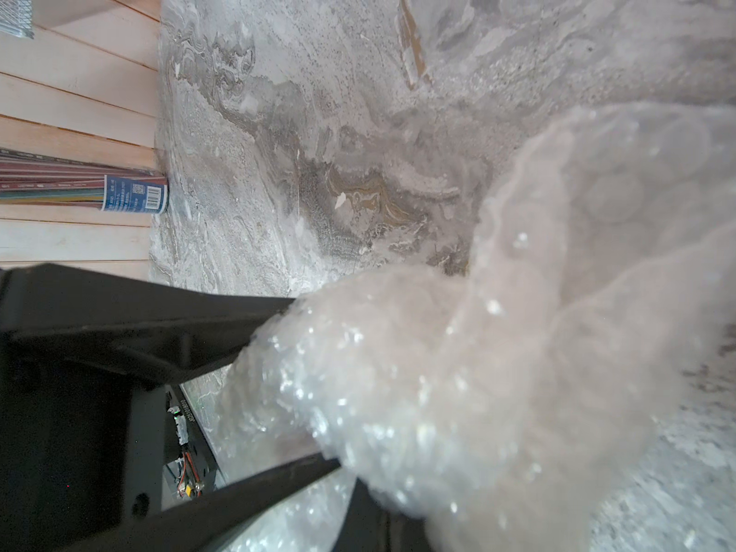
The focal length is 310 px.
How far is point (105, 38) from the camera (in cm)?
44.4
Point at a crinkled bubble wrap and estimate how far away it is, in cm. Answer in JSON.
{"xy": [631, 194], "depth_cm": 10.7}
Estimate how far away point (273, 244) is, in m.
0.271
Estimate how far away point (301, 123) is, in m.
0.236
